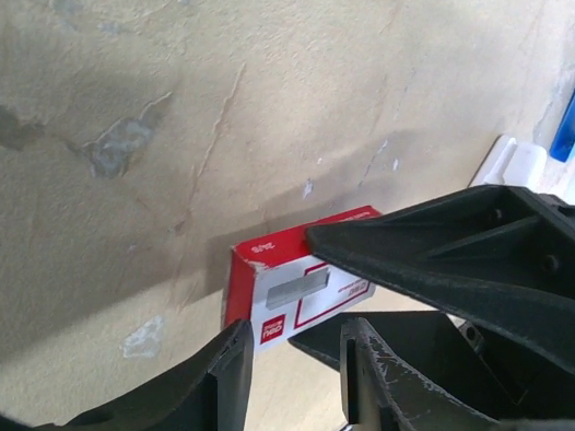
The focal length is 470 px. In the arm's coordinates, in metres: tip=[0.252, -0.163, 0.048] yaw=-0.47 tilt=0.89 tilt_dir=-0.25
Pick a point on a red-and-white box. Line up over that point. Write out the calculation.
Red-and-white box: at (290, 291)
Spot straight below the gripper: (212, 270)
Error right in the image ≈ 0.008 m
Error up in the image ≈ 0.003 m
Image right, in the arm's axes = (cos(yaw), sin(yaw)) = (cos(-0.47), sin(-0.47)) = (0.892, -0.453)
Image up, in the arm's axes = (-sin(yaw), cos(yaw)) = (0.453, 0.892)
Move = error right × image right + error up × image up = 0.008 × (0.892, -0.453) + 0.003 × (0.453, 0.892) = (0.008, -0.001) m
Target = tip + move = (0.252, -0.163) + (0.008, -0.001) = (0.260, -0.164) m
Distance to move = √(0.008² + (-0.001)²) = 0.008 m
Lined up to begin with (within 0.02 m)? 0.008 < 0.02, so yes
